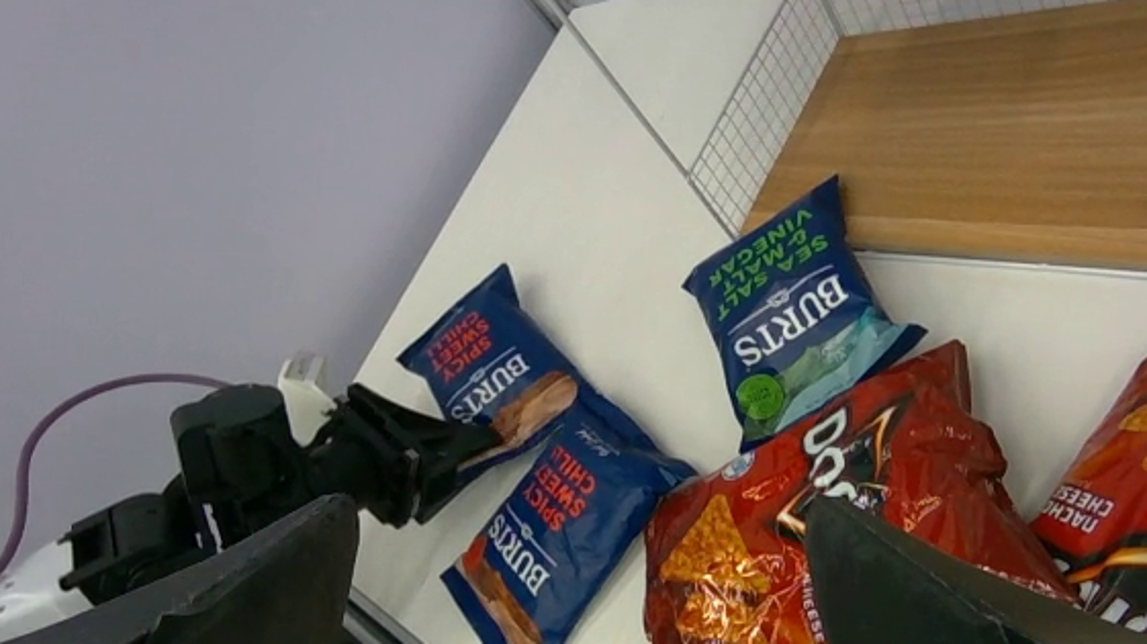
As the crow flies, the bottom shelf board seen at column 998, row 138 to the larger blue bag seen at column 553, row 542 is 38.7 centimetres.
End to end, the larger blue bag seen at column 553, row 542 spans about 17.8 centimetres.
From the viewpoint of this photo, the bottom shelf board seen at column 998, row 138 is 50.0 centimetres away.
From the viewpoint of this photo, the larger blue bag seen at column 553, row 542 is 54.4 centimetres away.
